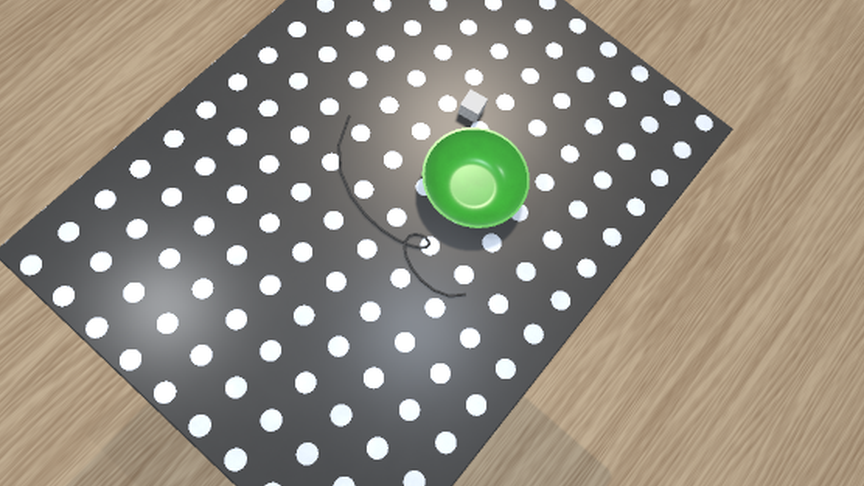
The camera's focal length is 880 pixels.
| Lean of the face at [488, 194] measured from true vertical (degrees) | 89° |
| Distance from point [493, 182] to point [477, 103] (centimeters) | 10.5 centimetres |
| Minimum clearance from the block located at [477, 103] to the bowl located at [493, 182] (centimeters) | 2.3 centimetres |
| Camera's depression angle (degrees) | 72° |
